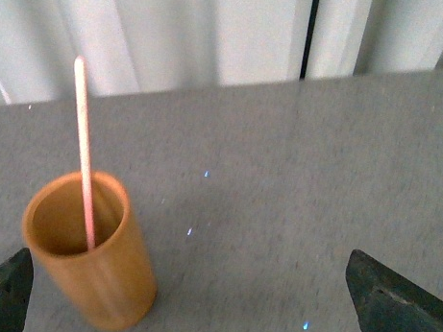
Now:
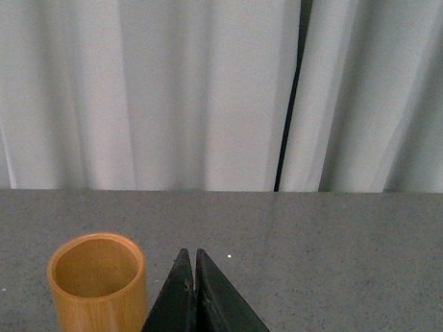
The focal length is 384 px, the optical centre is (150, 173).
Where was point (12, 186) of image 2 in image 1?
[7, 101]
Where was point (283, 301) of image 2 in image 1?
[303, 215]
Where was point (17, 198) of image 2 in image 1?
[13, 115]
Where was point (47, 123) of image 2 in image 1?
[27, 26]
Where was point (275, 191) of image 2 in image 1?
[301, 79]
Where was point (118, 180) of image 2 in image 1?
[119, 84]
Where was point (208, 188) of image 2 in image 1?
[221, 83]
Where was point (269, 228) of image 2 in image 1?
[291, 128]
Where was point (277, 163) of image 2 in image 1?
[303, 45]
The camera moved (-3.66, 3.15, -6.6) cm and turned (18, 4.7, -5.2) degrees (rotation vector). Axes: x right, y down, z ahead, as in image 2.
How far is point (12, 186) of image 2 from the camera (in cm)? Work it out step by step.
In image 1: (7, 101)
Lens distortion: small
With the camera's turn undone = (7, 101) rotated by (-18, -4.7, 5.2) degrees = (-26, 208)
Shift in x = -26 − 12 = -38 px
Pixels from centre = -26 − 150 = -176 px
Depth = (focal length × move right − pixels from centre × move ahead) / shift = (384 × (-3.66) − (-176) × (-6.6)) / (-38) = (-1405.44 − 1161.6) / (-38) = -2567.04 / (-38) = 67.6 cm
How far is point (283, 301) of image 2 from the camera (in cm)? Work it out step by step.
In image 1: (303, 215)
Lens distortion: small
With the camera's turn undone = (303, 215) rotated by (-18, -4.7, 5.2) degrees = (269, 356)
Shift in y = 356 − 301 = 55 px
Pixels from centre = 356 − 173 = 183 px
Depth = (focal length × move down − pixels from centre × move ahead) / shift = (384 × 3.15 − 183 × (-6.6)) / 55 = (1209.6 − (-1207.8)) / 55 = 2417.4 / 55 = 44.0 cm
